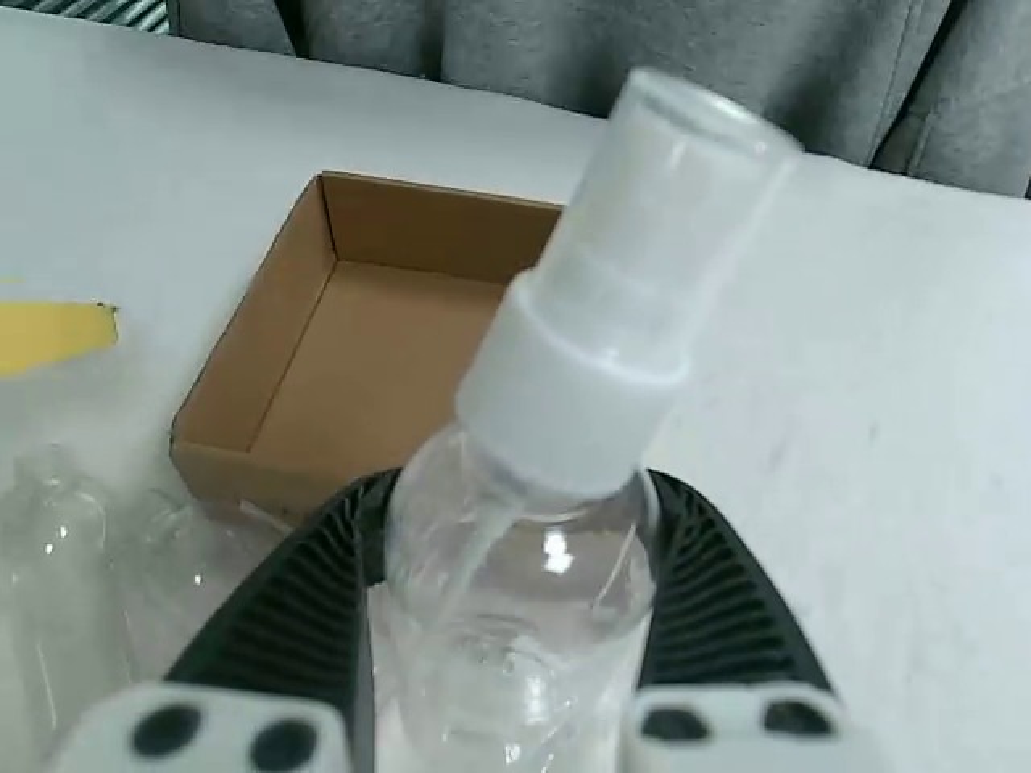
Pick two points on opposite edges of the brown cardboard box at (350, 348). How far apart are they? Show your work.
True size ~ 16.0 cm
Edge pixels: (263, 506), (440, 188)
Size in pixels = sqrt((440 - 263)**2 + (506 - 188)**2) = 364 px
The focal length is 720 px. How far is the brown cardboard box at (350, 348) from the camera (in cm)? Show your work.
Distance from the camera = focal length * true size / size in pixels = 720 * 16.0 / 364 = 31.6 cm
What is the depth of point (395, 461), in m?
0.31
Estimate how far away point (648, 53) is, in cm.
46.6
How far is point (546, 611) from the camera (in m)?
0.12
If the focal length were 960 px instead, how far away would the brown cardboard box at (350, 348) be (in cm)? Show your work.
Distance from the camera = focal length * true size / size in pixels = 960 * 16.0 / 364 = 42.2 cm
